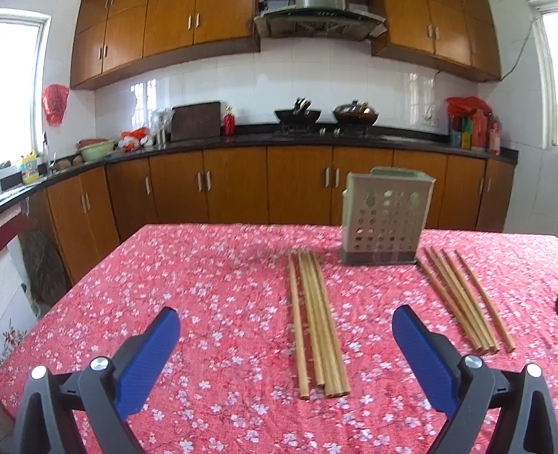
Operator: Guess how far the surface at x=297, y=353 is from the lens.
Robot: 23.0 cm
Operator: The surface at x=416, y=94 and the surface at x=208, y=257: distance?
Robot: 219.4 cm
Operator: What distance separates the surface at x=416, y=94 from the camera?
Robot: 174.2 cm
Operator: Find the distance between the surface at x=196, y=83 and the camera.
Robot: 179.2 cm
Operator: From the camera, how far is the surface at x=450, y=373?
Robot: 5.6 cm
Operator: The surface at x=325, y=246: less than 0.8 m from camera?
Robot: Yes
